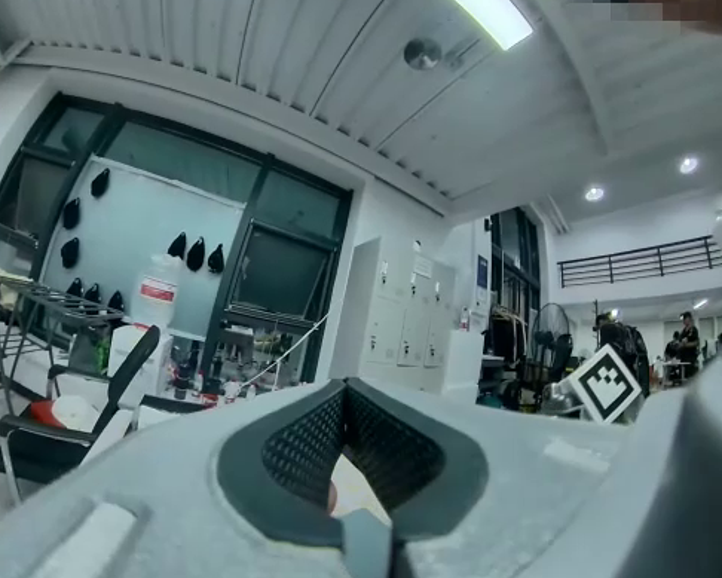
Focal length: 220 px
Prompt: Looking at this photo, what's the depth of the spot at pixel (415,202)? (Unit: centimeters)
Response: Seen from the camera, the spot at pixel (415,202) lies at a depth of 252.6 centimeters.

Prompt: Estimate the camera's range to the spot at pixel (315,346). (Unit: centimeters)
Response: The distance from the camera to the spot at pixel (315,346) is 211.3 centimeters.

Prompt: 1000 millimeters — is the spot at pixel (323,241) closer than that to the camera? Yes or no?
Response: No.

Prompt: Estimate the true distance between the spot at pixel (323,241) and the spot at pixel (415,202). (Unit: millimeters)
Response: The distance separating the spot at pixel (323,241) and the spot at pixel (415,202) is roughly 1221 millimeters.

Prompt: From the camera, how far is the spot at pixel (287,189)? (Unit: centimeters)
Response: Measured from the camera, the spot at pixel (287,189) is 214.7 centimeters away.

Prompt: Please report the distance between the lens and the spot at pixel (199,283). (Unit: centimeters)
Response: The spot at pixel (199,283) lies at roughly 164.3 centimeters from the camera.

